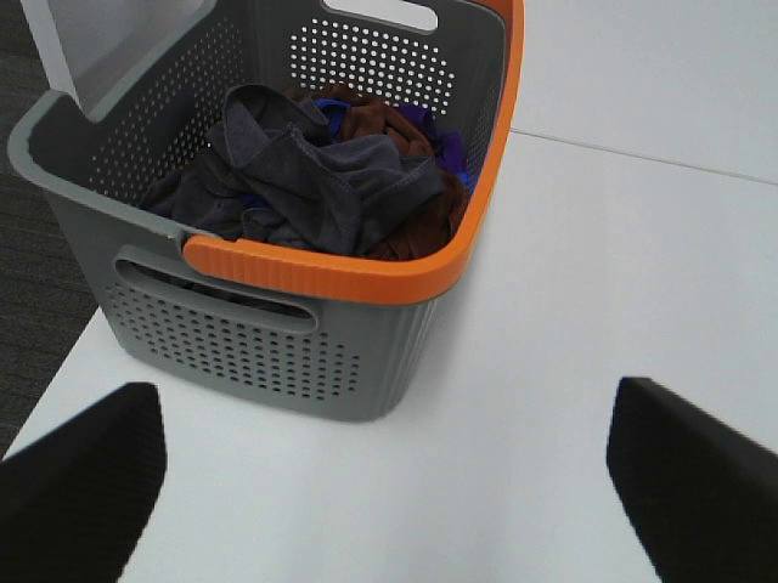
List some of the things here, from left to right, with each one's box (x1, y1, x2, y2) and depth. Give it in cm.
gray laundry basket: [9, 0, 506, 420]; 37.2 cm
dark gray cloth: [141, 85, 445, 255]; 45.5 cm
brown cloth: [287, 84, 468, 261]; 48.5 cm
purple cloth: [396, 106, 469, 187]; 62.2 cm

